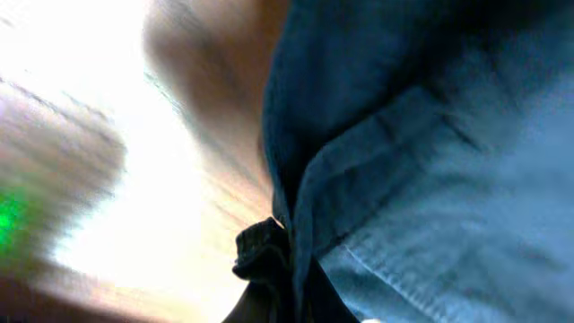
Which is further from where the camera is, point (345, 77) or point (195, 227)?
point (195, 227)

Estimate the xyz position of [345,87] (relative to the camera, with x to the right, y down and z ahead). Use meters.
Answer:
(0.017, -0.022, 0.086)

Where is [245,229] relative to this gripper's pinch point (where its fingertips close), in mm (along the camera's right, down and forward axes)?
(-17, -7, 21)

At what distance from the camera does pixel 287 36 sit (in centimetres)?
7.4

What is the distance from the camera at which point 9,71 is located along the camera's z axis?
2.62 inches

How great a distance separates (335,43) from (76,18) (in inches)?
2.40

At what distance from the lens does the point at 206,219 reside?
0.11 meters

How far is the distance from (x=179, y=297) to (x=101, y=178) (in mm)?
75

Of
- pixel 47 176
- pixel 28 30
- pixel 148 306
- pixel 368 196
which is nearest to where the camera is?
pixel 28 30

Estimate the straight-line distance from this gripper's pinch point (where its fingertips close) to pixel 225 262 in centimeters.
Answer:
4.2

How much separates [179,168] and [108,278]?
6.4 cm

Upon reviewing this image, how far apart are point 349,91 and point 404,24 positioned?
22 mm

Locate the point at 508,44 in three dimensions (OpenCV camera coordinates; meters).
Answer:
(0.064, -0.034, 0.083)

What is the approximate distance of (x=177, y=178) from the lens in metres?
0.10

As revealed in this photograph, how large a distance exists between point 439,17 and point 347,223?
7.5cm

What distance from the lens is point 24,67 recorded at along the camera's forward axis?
0.07m

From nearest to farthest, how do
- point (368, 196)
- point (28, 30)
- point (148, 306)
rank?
point (28, 30)
point (368, 196)
point (148, 306)

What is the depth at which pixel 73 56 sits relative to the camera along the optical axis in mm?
67

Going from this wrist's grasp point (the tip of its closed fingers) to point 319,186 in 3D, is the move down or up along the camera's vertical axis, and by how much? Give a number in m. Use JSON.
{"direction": "up", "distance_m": 0.025}

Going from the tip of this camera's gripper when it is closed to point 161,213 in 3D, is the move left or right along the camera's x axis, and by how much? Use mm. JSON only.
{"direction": "left", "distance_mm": 44}

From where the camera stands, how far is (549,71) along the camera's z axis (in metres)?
0.09

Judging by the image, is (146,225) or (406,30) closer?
(406,30)

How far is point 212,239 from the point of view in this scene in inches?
4.57

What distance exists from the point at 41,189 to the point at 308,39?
90mm

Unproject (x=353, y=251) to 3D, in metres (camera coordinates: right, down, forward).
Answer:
(0.027, 0.038, 0.123)

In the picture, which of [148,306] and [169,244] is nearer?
[169,244]

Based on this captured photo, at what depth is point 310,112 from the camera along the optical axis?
8.8cm
